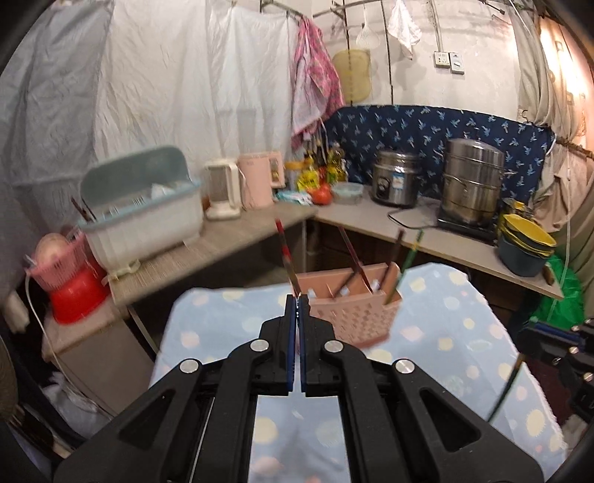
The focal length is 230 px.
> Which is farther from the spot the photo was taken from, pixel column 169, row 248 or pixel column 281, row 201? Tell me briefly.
Pixel column 281, row 201 is further away.
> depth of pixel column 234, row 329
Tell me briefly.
Close to 43.4 centimetres.
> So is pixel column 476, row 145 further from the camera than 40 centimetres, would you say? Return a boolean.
True
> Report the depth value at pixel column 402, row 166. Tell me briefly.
Looks like 92.6 centimetres.
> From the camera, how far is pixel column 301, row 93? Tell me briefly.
Depth: 116.7 centimetres.
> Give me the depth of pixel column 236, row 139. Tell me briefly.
About 100.6 centimetres from the camera.
